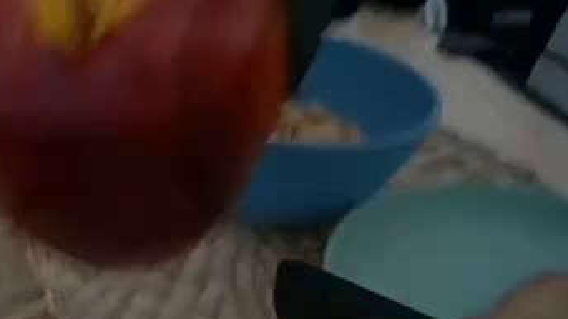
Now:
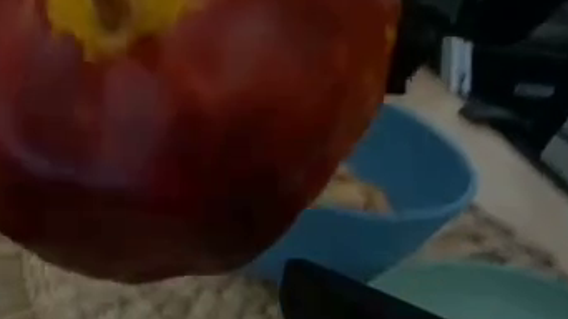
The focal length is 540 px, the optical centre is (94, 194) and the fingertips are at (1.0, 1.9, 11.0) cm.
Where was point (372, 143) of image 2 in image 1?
[346, 83]
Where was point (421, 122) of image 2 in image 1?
[388, 57]
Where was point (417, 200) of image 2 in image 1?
[391, 128]
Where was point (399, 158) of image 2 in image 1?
[371, 92]
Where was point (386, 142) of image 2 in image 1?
[359, 79]
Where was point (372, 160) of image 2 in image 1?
[347, 97]
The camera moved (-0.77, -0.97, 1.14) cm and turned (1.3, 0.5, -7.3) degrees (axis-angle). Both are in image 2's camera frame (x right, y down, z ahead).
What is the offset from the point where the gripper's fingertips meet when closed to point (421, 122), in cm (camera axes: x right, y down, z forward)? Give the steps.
Same point in image 1: (388, 57)
Lens distortion: small
With the camera's turn undone = (388, 57) rotated by (-1.3, -0.5, 7.3) degrees = (395, 108)
Disparity in x = 395 − 421 = -26 px
Pixels from centre = 395 − 94 = 301 px
Depth = (focal length × move right − pixels from centre × move ahead) / disparity = (540 × (-0.77) − 301 × 1.14) / (-26) = (-415.8 − 343.14) / (-26) = -758.94 / (-26) = 29.2 cm
Right of the camera = (x − centre x) × depth / focal length = (421 − 94) × 29.2 / 540 = 17.7 cm
Down from the camera = (y − centre y) × depth / focal length = (122 − 194) × 29.2 / 540 = -3.9 cm
Offset = (right, down, depth) − fingertips = (17.7, -3.9, 29.2) − (1.0, 1.9, 11.0) = (16.7, -5.8, 18.2) cm
Between the fingers? no
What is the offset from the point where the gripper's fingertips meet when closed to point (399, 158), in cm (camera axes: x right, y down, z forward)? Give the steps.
Same point in image 1: (371, 92)
Lens distortion: small
With the camera's turn undone = (371, 92) rotated by (-1.3, -0.5, 7.3) degrees = (374, 140)
Disparity in x = 374 − 399 = -25 px
Pixels from centre = 374 − 94 = 280 px
Depth = (focal length × move right − pixels from centre × move ahead) / disparity = (540 × (-0.77) − 280 × 1.14) / (-25) = (-415.8 − 319.2) / (-25) = -735 / (-25) = 29.4 cm
Right of the camera ≈ 16.8 cm
Down from the camera ≈ -2.0 cm
Offset = (right, down, depth) − fingertips = (16.8, -2.0, 29.4) − (1.0, 1.9, 11.0) = (15.8, -3.9, 18.4) cm
Between the fingers? no
